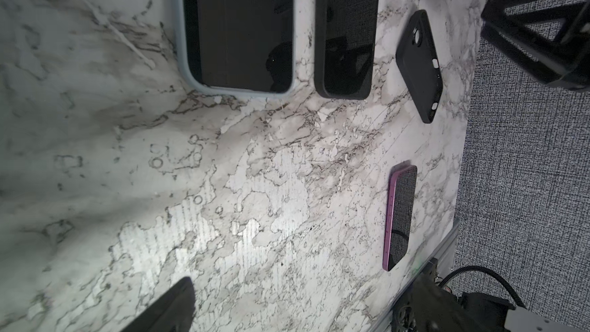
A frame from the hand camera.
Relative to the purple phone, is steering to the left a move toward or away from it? away from
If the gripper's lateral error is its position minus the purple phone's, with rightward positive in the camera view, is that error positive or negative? negative
